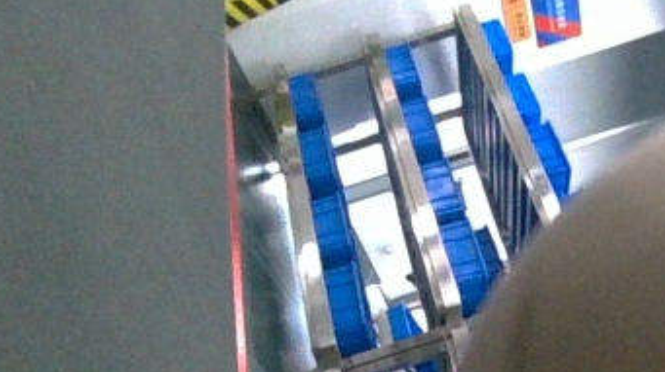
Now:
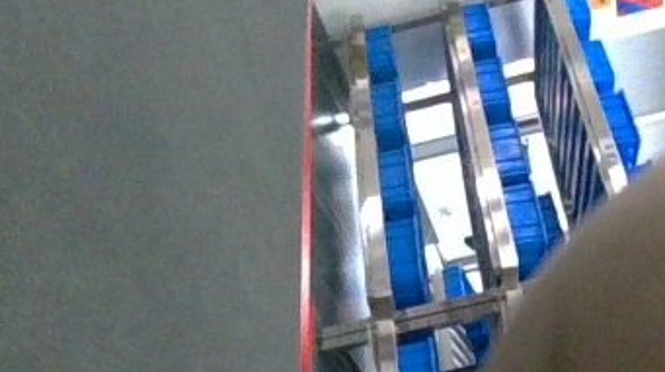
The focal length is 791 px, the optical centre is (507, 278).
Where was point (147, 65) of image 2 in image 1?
[61, 178]
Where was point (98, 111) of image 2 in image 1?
[13, 238]
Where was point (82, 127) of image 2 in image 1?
out of view
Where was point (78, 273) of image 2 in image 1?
out of view
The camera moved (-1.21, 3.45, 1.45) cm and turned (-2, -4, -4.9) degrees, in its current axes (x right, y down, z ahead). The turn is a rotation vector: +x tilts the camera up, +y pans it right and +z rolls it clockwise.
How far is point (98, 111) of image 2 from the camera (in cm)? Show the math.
Same point in image 1: (13, 238)
Lens distortion: small
With the camera's turn undone = (13, 238) rotated by (2, 4, 4.9) degrees = (91, 174)
Disparity in y = 174 − 111 = 63 px
Pixels from centre = 174 − 278 = -104 px
Depth = (focal length × move down − pixels from centre × move ahead) ÷ disparity = (791 × 3.45 − (-104) × 1.45) ÷ 63 = (2728.95 − (-150.8)) ÷ 63 = 2879.75 ÷ 63 = 45.7 cm
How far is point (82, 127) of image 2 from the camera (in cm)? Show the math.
Same point in image 1: out of view, so can't triangulate
Estimated depth ≈ 43.2 cm
